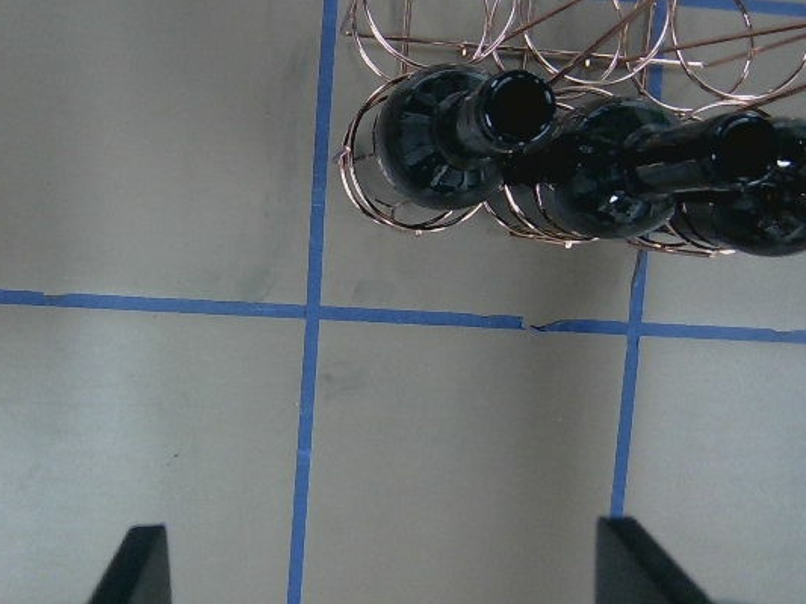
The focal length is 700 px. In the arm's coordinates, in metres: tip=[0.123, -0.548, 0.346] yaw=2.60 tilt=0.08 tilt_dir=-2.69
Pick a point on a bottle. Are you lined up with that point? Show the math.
Bottle: pixel (451, 121)
Spot straight below the gripper: (322, 346)
Offset right in the picture ~ 0.053 m
Offset up in the picture ~ 0.124 m
Picture right, in the arm's axes = (cos(yaw), sin(yaw)) = (cos(2.60), sin(2.60)) = (-0.857, 0.516)
Picture up, in the arm's axes = (-sin(yaw), cos(yaw)) = (-0.516, -0.857)
Move = offset right * picture right + offset up * picture up = 0.053 * (-0.857, 0.516) + 0.124 * (-0.516, -0.857) = (-0.109, -0.079) m
New position = tip + move = (0.123, -0.548) + (-0.109, -0.079) = (0.014, -0.627) m
Length of the move = sqrt((-0.109)**2 + (-0.079)**2) = 0.135 m
Lined up (within 0.02 m)? 0.135 >= 0.02, so no
